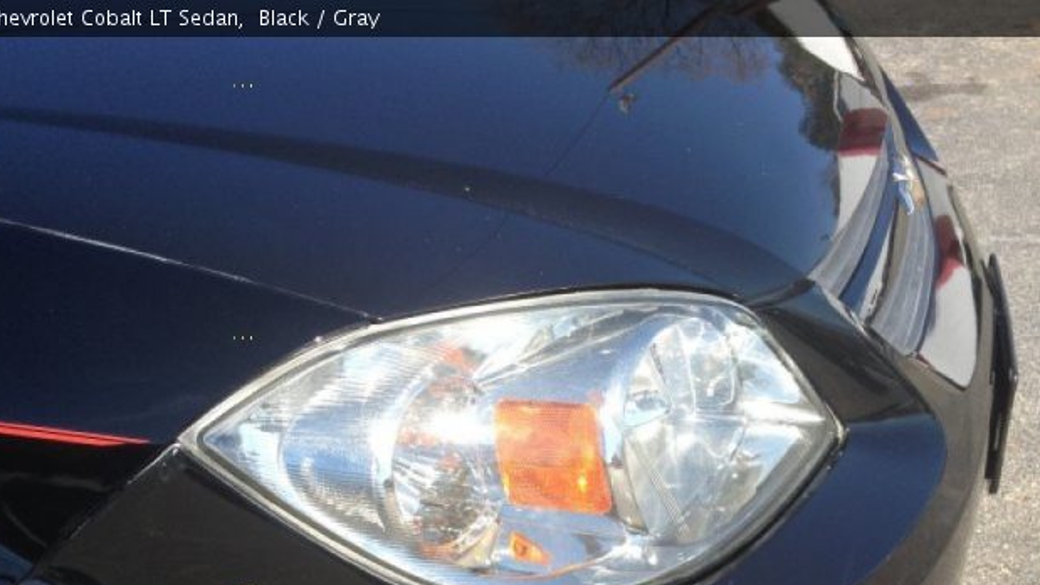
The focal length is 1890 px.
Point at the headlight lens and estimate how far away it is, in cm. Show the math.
Pixel: (531, 444)
Endpoints: (189, 449), (834, 429)
Size in pixels = sqrt((834 - 189)^2 + (449 - 429)^2) = 645 px
Actual size: about 41.0 cm
Distance = focal length * actual size / size in pixels = 1890 * 41.0 / 645 = 120.1 cm
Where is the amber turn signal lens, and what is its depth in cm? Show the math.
Pixel: (551, 456)
Endpoints: (499, 402), (605, 513)
Size in pixels = sqrt((605 - 499)^2 + (513 - 402)^2) = 153 px
Actual size: about 9.7 cm
Distance = focal length * actual size / size in pixels = 1890 * 9.7 / 153 = 119.8 cm
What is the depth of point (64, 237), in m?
1.182
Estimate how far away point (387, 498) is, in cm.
118.0
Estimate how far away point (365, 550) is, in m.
1.180
